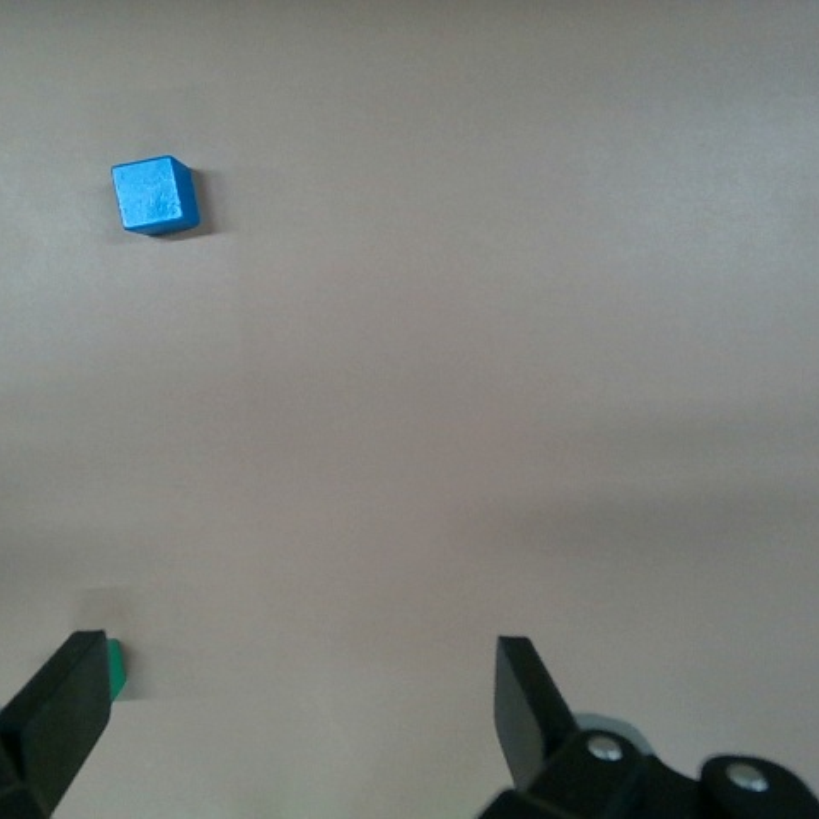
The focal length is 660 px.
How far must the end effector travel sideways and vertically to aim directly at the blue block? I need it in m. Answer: I'd say 0.136m to the left and 0.185m up.
